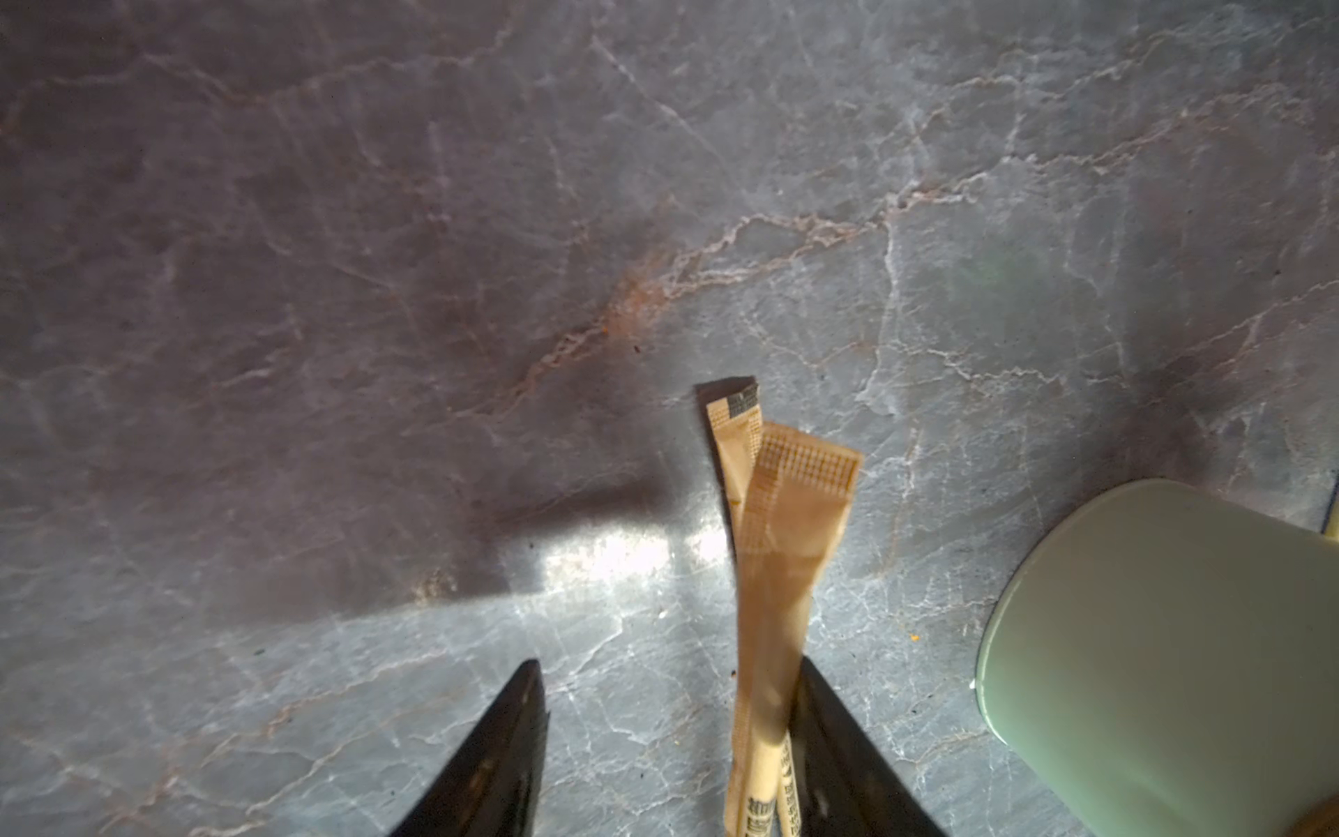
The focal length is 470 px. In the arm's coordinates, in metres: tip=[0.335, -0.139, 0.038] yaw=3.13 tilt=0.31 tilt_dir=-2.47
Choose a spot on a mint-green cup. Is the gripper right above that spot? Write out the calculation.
Mint-green cup: pixel (1160, 651)
Going straight down, the gripper lands at: (640, 598)
Gap right in the picture ≈ 0.125 m
Gap up in the picture ≈ -0.012 m
Picture right, in the arm's axes = (cos(yaw), sin(yaw)) = (cos(3.13), sin(3.13)) = (-1.000, 0.012)
Picture up, in the arm's axes = (-sin(yaw), cos(yaw)) = (-0.012, -1.000)
Move = gap right * picture right + gap up * picture up = 0.125 * (-1.000, 0.012) + (-0.012) * (-0.012, -1.000) = (-0.125, 0.013) m
Target = tip + move = (0.335, -0.139) + (-0.125, 0.013) = (0.210, -0.126) m
Length of the move = sqrt((-0.125)^2 + 0.013^2) = 0.126 m
Lined up (within 0.02 m)? 0.126 >= 0.02, so no
